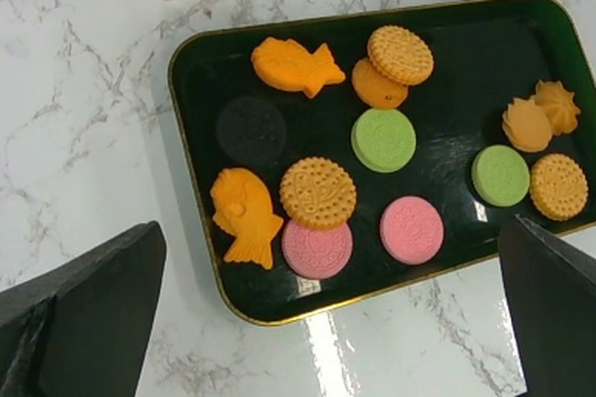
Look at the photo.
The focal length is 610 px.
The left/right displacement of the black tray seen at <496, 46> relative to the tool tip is thirteen centimetres to the right.
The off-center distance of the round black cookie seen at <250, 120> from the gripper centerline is five centimetres to the left.
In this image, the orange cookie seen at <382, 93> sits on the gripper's right.
